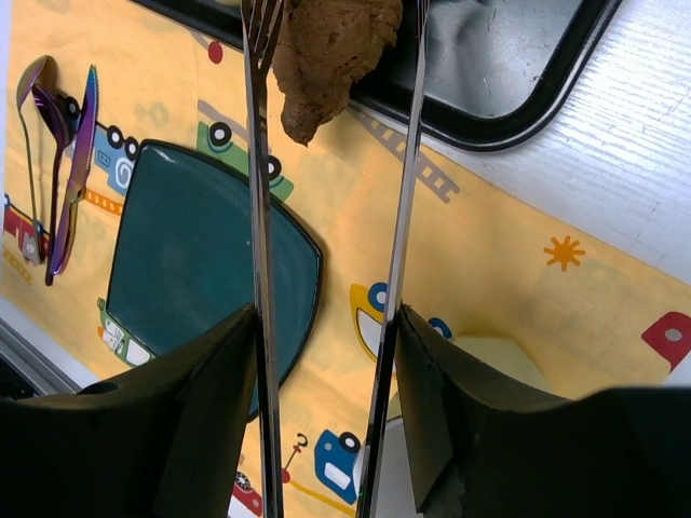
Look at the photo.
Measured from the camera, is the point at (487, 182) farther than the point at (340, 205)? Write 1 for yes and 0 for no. 0
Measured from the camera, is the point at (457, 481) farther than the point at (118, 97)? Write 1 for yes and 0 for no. 0
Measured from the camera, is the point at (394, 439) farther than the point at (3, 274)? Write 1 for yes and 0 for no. 0
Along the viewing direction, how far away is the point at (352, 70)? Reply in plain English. It's roughly 20.0 cm from the lens.
